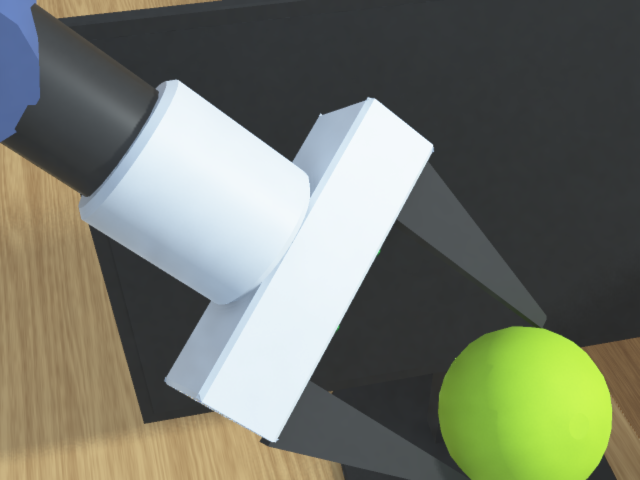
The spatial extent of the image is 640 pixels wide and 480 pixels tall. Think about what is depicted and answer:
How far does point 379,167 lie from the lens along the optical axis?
32.7 centimetres

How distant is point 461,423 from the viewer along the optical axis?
356mm

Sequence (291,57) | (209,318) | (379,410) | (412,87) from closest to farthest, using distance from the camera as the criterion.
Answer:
(209,318) < (291,57) < (412,87) < (379,410)

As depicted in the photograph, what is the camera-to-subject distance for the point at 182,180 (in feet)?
0.937

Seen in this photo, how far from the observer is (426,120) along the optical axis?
467mm

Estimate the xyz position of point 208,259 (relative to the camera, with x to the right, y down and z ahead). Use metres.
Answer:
(-0.039, 0.007, 0.298)

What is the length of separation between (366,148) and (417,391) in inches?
18.79

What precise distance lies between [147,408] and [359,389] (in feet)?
0.764

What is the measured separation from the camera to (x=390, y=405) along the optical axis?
2.473ft

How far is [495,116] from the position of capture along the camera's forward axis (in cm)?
47.5

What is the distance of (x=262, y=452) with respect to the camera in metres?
0.732

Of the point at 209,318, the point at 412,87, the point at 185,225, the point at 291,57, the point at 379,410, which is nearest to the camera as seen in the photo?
the point at 185,225

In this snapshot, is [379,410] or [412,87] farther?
[379,410]

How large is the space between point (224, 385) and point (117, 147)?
0.297 ft

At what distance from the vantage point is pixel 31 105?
0.274 metres

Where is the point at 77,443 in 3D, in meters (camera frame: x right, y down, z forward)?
(-0.213, 0.178, 0.741)

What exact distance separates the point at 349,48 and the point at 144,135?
0.566ft

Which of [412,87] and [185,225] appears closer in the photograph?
[185,225]

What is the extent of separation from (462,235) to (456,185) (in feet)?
0.473

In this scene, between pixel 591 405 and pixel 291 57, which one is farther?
pixel 291 57

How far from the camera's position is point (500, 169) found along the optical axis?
0.504m

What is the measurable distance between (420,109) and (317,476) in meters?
0.376

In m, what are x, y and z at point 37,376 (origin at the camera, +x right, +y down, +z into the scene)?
(-0.265, 0.128, 0.794)
